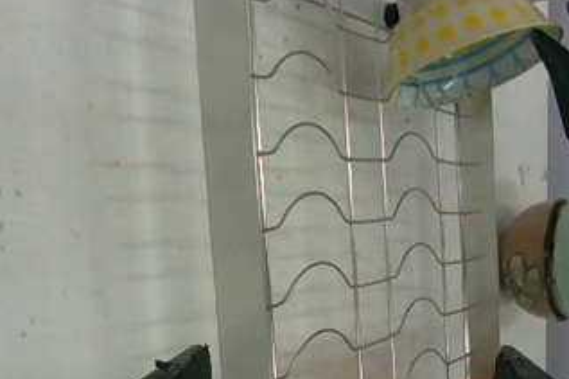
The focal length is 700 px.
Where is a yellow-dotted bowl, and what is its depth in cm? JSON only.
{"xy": [462, 38], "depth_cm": 40.7}
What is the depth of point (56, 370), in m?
0.300
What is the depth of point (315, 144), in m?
0.459
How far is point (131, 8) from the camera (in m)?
0.332
